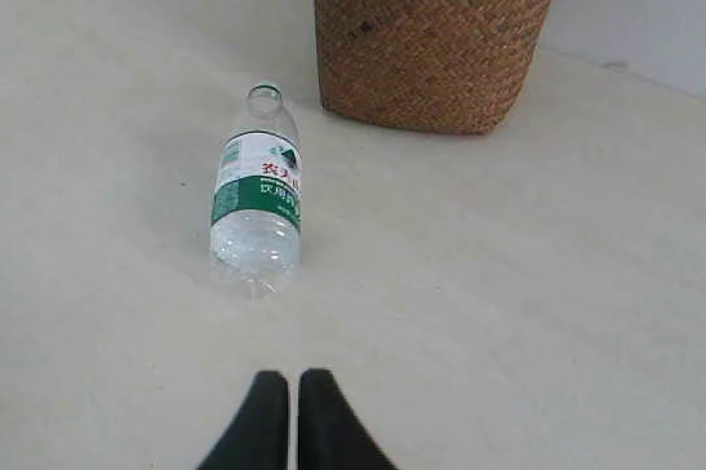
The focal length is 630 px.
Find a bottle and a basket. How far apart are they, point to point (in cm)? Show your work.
Bottle: at (257, 190), depth ≈ 41.6 cm
Basket: at (431, 40), depth ≈ 49.4 cm
Offset in the image plane ≈ 17.8 cm
Depth offset = 49.4 − 41.6 = 7.8 cm
Distance = √(offset in the image plane² + depth offset²) = √(17.8² + 7.8²) = 19.4 cm
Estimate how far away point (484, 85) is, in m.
0.53
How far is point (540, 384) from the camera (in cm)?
39.7
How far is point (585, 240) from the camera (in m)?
0.48
